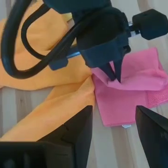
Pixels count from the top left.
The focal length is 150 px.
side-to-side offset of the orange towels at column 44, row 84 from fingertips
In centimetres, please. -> 14.7 cm left
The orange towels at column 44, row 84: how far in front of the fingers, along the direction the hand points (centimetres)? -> roughly 25.0 cm
